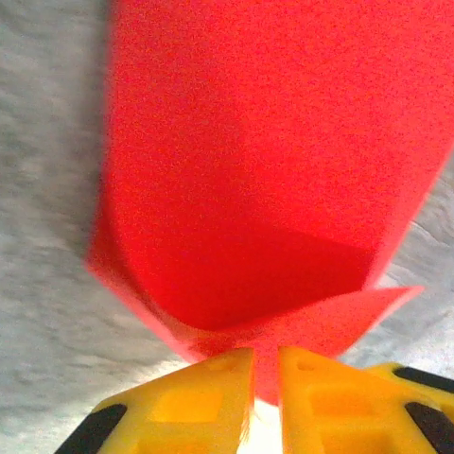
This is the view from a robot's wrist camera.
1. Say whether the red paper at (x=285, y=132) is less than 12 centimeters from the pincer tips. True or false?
true
